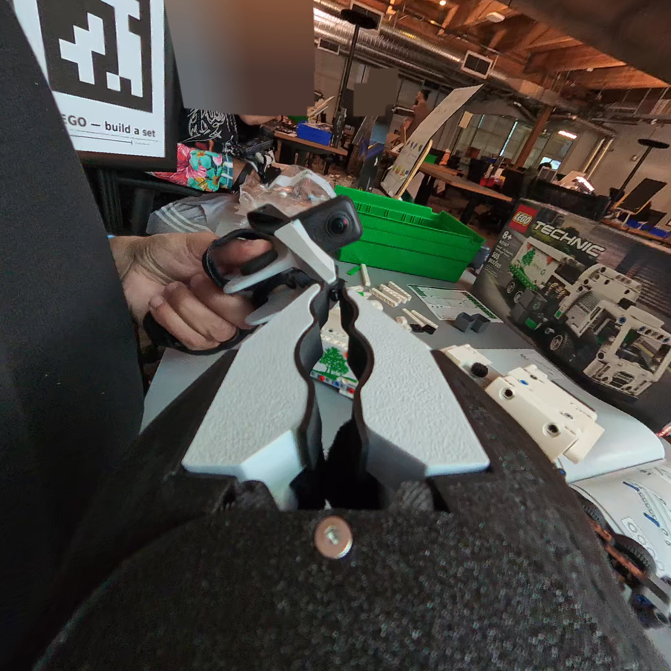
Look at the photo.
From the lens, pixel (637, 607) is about 19.2 cm away.
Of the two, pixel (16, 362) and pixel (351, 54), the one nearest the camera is pixel (16, 362).
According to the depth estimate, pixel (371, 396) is 8.0 cm from the camera.
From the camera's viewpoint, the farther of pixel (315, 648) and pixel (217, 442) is pixel (217, 442).
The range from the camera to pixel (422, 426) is 7.3 cm.
